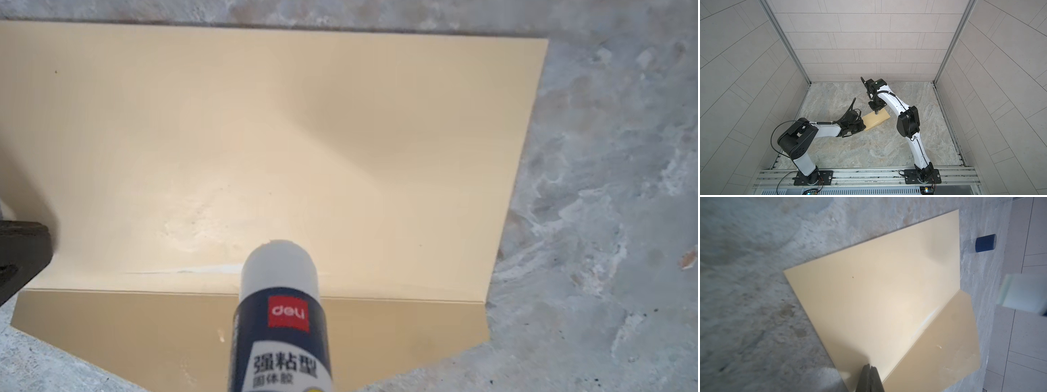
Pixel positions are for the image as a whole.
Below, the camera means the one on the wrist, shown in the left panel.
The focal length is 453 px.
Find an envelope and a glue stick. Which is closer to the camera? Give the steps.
Envelope: pixel (257, 137), depth ≈ 18.6 cm
Glue stick: pixel (283, 381), depth ≈ 9.6 cm
Comparison: 9.6 < 18.6
Closer to the camera: glue stick
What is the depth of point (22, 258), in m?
0.186
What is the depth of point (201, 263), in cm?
20.8
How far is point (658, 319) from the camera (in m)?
0.220
